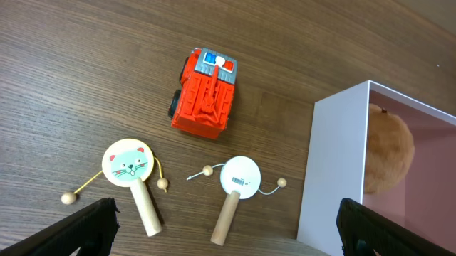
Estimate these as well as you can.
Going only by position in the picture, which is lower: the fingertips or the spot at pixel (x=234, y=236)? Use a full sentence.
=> In the picture, the spot at pixel (x=234, y=236) appears lower than the fingertips.
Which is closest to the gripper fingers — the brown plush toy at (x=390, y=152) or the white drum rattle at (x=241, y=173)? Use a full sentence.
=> Of the two candidates, the brown plush toy at (x=390, y=152) and the white drum rattle at (x=241, y=173), the one nearest the TCP is the white drum rattle.
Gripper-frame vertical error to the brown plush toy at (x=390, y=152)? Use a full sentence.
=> The up/down move of the end effector in its own frame that lines it up with the brown plush toy at (x=390, y=152) is 2.4 inches down.
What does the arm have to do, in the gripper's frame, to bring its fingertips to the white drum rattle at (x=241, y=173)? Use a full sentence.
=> In the end effector's frame, the offset from the fingertips to the white drum rattle at (x=241, y=173) is 0.6 inches to the right, 3.8 inches down and 5.9 inches forward.
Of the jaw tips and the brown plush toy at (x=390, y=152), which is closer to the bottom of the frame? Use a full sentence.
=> The jaw tips are closer to the bottom edge than the brown plush toy at (x=390, y=152).
